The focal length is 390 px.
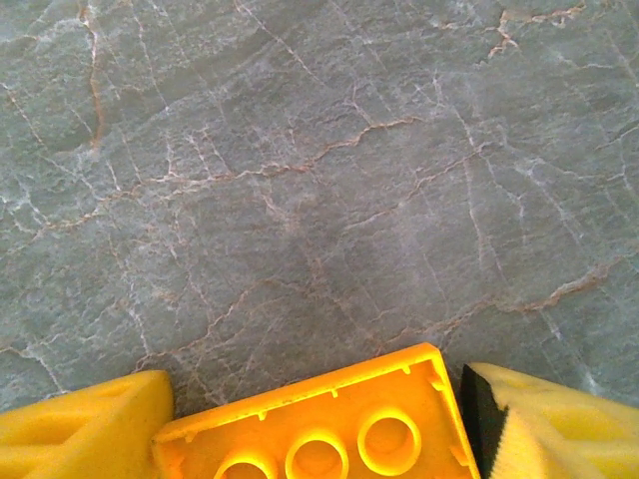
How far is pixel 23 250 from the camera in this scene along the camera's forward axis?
9.7cm

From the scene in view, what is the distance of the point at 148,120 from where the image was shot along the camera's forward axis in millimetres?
100

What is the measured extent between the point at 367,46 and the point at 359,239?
51 millimetres

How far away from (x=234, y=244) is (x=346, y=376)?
4.1cm

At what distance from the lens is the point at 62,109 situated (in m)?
0.100

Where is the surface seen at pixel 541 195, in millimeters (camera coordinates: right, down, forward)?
(57, -11, 99)

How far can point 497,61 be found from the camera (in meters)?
0.101

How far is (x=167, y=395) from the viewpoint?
89mm

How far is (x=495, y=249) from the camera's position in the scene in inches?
3.84

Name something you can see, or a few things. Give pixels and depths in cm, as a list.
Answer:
- table (301, 150): 9.9 cm
- yellow brick (319, 439): 8.1 cm

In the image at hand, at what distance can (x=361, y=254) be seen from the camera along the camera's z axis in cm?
9.7

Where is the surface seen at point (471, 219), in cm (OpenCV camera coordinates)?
(3.9, -0.5, 9.8)

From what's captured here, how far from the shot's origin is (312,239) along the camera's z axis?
0.098 metres

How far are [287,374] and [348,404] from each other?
0.017m

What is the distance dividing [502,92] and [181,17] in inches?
3.38
